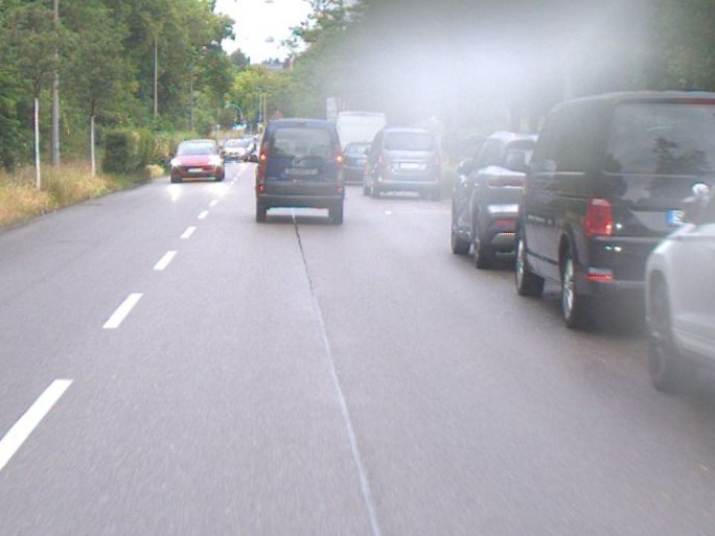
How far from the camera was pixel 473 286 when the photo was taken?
58.7 ft

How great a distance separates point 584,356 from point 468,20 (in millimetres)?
50918

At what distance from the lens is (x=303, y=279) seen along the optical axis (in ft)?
59.6

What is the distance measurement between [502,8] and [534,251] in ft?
128

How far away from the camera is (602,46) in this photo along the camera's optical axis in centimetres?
4827

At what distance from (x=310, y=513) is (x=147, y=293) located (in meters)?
9.77

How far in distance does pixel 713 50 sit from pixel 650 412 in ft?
65.3

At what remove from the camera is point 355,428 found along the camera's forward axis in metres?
9.14

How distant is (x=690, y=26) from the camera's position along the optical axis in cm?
2862

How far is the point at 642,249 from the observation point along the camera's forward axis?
45.0ft

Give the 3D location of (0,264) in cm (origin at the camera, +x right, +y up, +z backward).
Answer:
(-431, 4, -2037)

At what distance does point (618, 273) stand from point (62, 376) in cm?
503

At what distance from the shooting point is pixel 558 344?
13208mm

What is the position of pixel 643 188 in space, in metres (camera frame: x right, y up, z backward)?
(2.32, 0.62, -13.72)

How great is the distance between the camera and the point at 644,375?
37.6 feet

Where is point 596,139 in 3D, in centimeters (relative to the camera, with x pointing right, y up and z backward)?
(197, 101, -1397)

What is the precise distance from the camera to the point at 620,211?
13.7m
